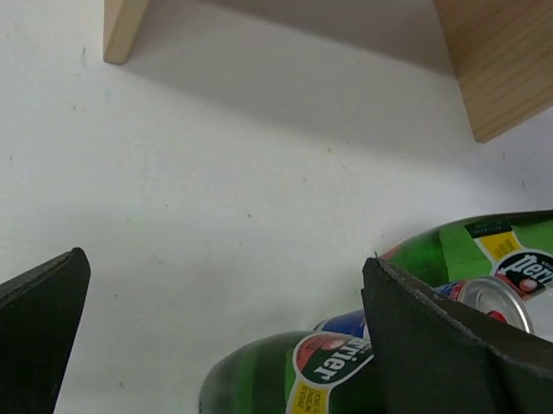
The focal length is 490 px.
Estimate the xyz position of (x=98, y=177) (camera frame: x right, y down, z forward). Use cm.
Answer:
(-11.4, -1.9, 30.3)

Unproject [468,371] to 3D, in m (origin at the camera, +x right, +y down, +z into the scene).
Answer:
(0.032, 0.028, 0.083)

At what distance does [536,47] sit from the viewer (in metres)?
0.474

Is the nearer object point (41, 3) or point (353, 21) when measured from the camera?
point (41, 3)

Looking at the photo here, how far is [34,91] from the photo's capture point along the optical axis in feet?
0.991

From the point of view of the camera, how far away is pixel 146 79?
0.348 m

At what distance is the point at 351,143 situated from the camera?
42.9cm

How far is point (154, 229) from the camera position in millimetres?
309

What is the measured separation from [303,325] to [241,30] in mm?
250

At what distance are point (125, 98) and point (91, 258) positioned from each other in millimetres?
118

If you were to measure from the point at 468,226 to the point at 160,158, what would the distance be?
0.207 meters

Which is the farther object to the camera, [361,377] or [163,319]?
[163,319]

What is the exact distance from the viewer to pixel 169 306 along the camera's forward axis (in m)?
0.297

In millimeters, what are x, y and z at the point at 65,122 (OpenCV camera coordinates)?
(-137, -55, 305)

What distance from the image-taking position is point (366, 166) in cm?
42.9

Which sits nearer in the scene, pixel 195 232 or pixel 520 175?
pixel 195 232

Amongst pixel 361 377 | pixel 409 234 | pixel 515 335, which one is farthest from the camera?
pixel 409 234

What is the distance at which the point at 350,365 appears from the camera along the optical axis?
0.193 meters

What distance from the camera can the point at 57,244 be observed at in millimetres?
276

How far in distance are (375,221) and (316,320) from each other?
0.107 m

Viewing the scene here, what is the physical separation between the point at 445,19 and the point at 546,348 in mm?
564

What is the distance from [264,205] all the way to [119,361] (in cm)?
15.0

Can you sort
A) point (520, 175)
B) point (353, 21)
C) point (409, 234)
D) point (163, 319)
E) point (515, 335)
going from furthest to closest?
point (520, 175), point (353, 21), point (409, 234), point (163, 319), point (515, 335)
